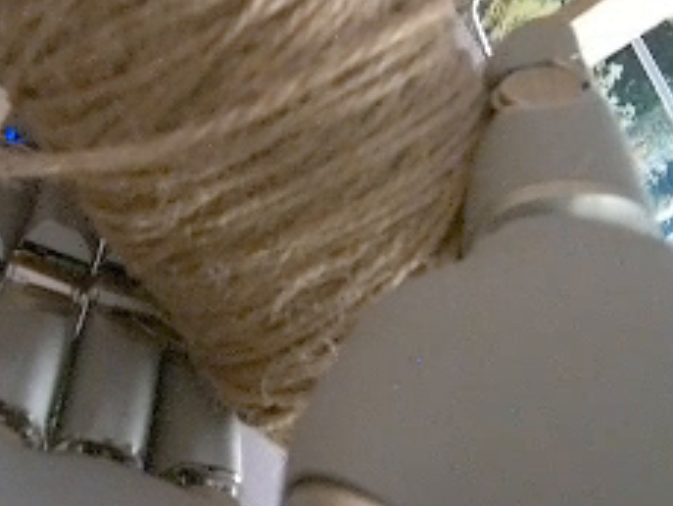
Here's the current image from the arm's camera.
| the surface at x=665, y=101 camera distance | 73 centimetres |
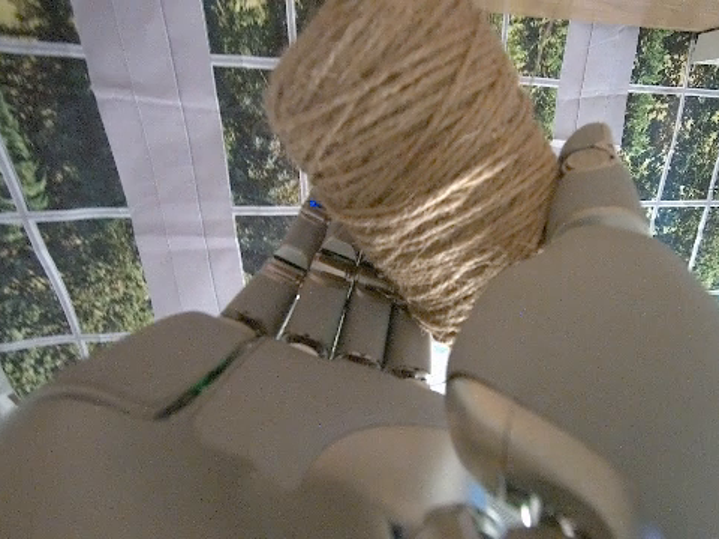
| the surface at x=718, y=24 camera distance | 51 centimetres |
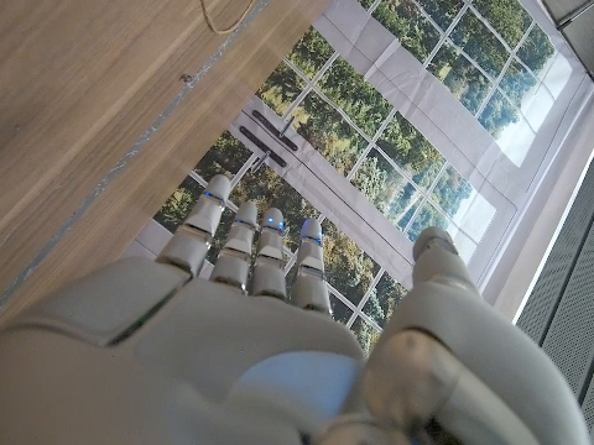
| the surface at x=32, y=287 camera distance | 33 centimetres |
